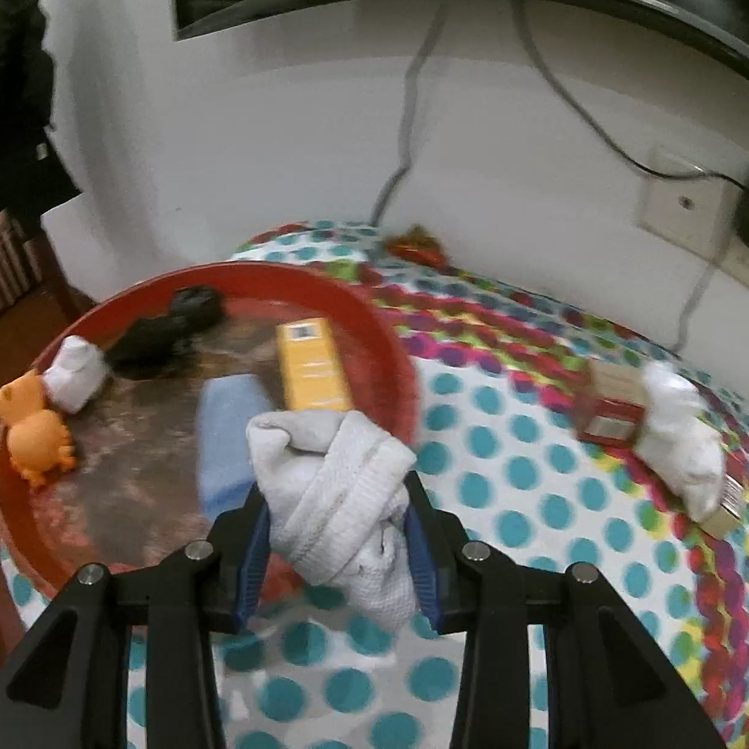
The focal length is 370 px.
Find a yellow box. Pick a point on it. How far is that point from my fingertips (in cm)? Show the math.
Where the fingertips would meet: at (339, 482), depth: about 12.9 cm
Yellow box: at (313, 380), depth: about 20.7 cm
Ahead = object depth - fingertip depth = 20.7 - 12.9 = 7.8 cm
Right of the fingertips: about -1.4 cm
Down from the fingertips: about -3.6 cm
Straight-line distance = sqrt(ahead^2 + right^2 + down^2) = sqrt(7.8^2 + (-1.4)^2 + (-3.6)^2) = 8.7 cm
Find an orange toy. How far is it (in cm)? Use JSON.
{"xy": [37, 438], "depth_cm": 19.7}
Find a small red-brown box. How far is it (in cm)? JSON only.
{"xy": [610, 396], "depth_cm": 19.5}
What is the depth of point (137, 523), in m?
0.20
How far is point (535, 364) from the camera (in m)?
0.28
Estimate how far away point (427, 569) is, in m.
0.08
